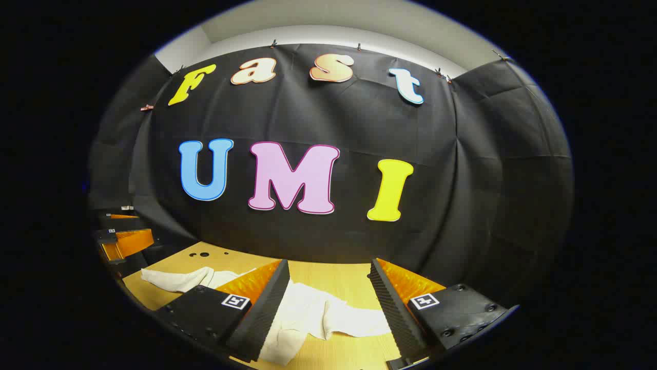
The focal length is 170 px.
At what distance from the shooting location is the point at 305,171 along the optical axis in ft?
2.105

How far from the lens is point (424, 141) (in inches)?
26.47

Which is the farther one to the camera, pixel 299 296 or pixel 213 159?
pixel 213 159

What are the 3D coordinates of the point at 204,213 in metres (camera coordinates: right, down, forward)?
(-0.627, 0.136, 0.644)

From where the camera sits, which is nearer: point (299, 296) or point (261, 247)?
point (299, 296)

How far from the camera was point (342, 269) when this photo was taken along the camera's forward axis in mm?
680

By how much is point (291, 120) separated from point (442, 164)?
29.72 inches

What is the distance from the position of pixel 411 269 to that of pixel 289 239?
724 millimetres

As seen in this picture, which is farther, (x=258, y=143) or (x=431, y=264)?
(x=431, y=264)

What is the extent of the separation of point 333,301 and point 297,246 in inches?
14.42

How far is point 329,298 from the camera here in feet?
1.399

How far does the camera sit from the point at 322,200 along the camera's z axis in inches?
26.26

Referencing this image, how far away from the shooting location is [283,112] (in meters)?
0.600

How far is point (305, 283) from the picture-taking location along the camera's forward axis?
537 millimetres

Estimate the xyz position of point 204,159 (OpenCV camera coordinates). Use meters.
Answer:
(-0.583, -0.156, 0.594)

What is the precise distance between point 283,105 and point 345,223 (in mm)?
643

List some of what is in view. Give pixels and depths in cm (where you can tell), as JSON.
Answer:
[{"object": "loose sleeve", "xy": [354, 321]}, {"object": "pale wooden desk", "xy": [339, 280], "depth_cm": 58.0}]

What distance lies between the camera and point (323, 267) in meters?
0.690
